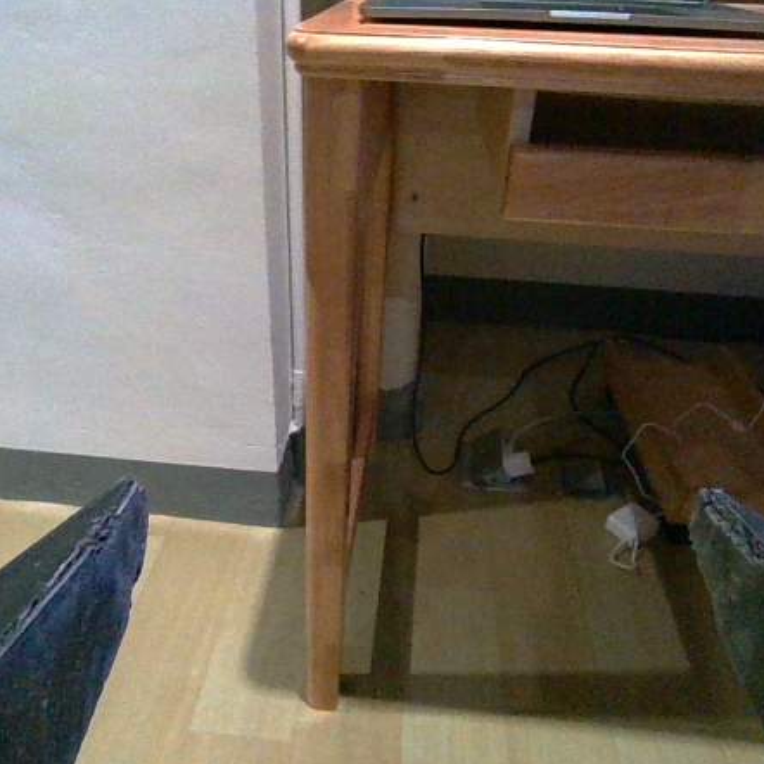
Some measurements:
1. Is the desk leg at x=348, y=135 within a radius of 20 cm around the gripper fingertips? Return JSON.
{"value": false}
